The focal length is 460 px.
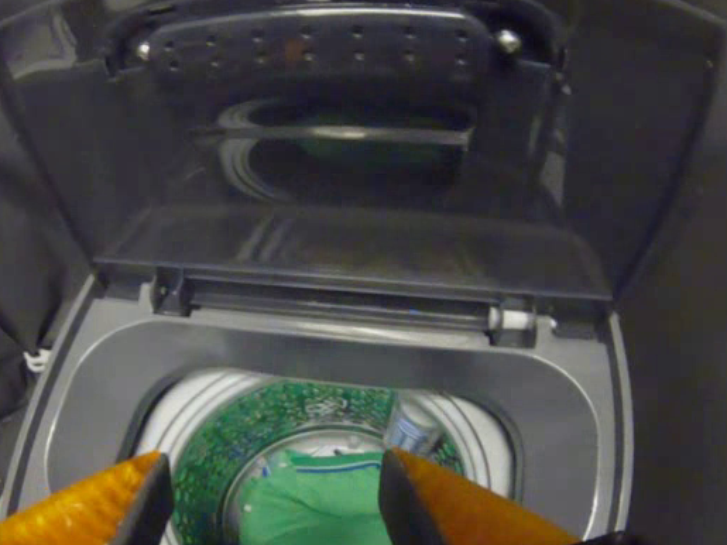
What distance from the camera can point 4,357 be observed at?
0.833 meters

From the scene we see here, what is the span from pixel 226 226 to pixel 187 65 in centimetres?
10.9

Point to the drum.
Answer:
[216,445]

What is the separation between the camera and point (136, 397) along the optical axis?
0.862ft

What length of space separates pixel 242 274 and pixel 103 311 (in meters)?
0.100

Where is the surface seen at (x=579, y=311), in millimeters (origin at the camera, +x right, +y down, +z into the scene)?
(135, 26, 258)

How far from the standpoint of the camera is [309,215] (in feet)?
0.808

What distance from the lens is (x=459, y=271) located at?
25.5cm

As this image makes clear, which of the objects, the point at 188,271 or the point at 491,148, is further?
the point at 188,271

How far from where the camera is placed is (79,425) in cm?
21.5

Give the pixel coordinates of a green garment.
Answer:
(311, 521)

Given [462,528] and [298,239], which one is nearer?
[462,528]

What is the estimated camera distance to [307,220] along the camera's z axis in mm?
249

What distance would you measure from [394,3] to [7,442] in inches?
52.31

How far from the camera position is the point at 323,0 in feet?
0.509

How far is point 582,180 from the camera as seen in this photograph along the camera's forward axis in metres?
0.213

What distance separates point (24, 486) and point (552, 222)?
347 millimetres

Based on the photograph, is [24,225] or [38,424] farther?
[24,225]

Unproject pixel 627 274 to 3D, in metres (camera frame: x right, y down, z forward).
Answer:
(0.164, 0.001, 0.245)
